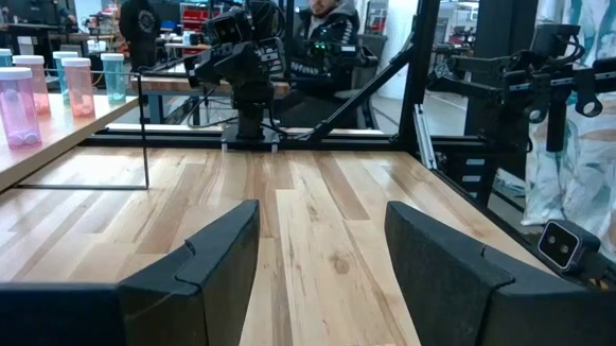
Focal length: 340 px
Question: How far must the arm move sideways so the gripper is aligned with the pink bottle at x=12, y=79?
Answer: Roughly 23.2 centimetres left for the pink bottle at x=12, y=79.

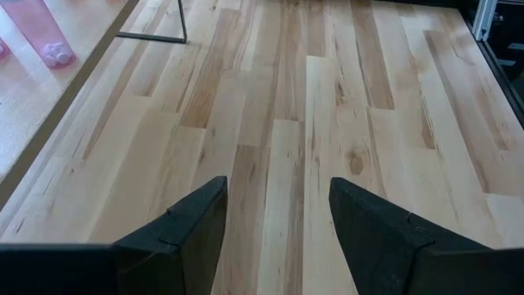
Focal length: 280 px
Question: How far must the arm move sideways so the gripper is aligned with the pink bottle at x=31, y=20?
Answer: Roughly 16.8 centimetres left for the pink bottle at x=31, y=20.

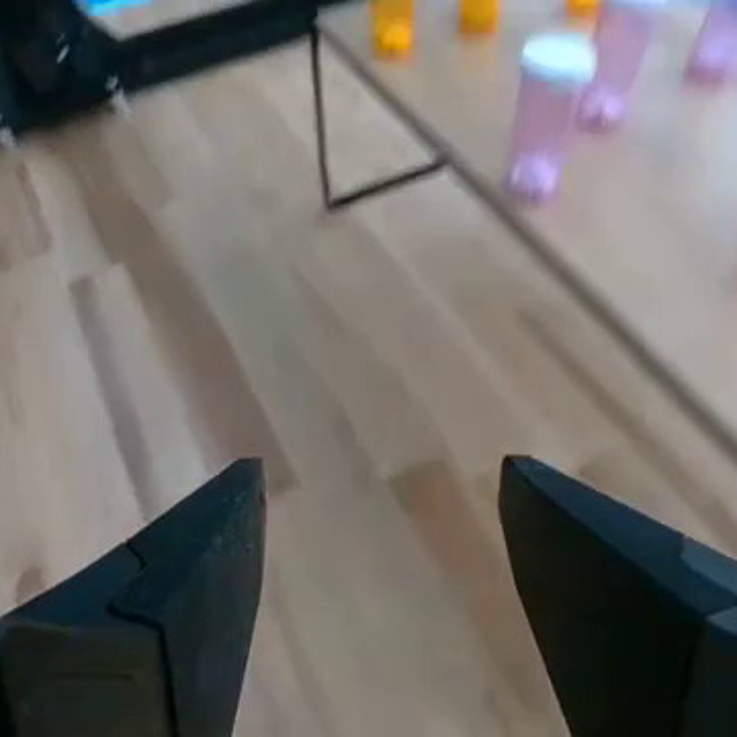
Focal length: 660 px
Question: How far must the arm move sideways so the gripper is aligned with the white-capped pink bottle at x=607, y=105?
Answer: Roughly 11.7 centimetres right for the white-capped pink bottle at x=607, y=105.

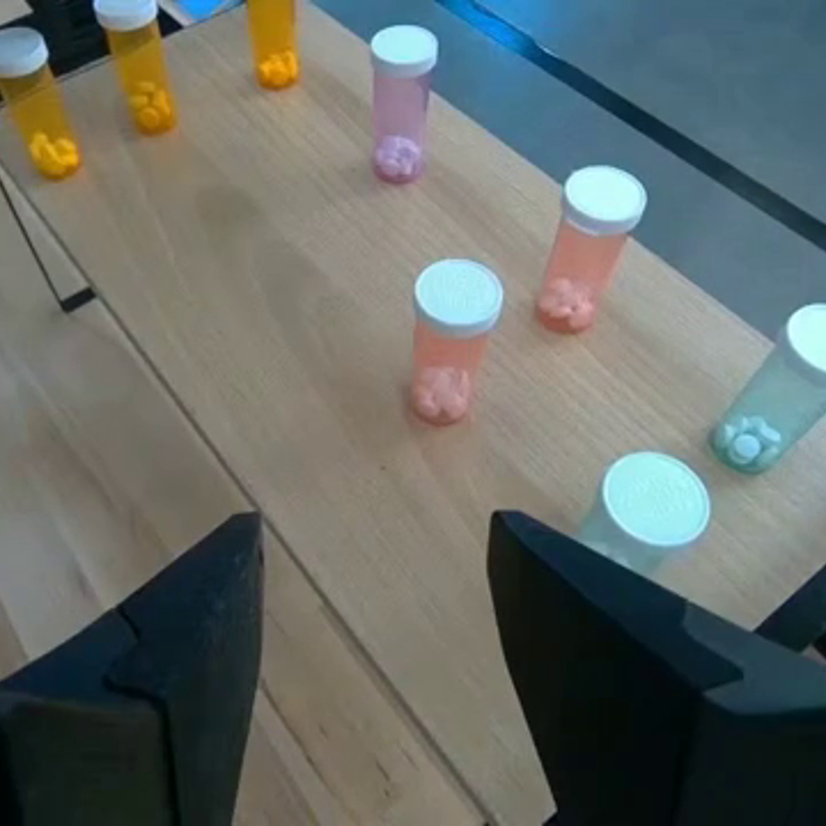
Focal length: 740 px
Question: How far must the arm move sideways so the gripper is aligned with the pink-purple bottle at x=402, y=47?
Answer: Roughly 2.2 centimetres right for the pink-purple bottle at x=402, y=47.

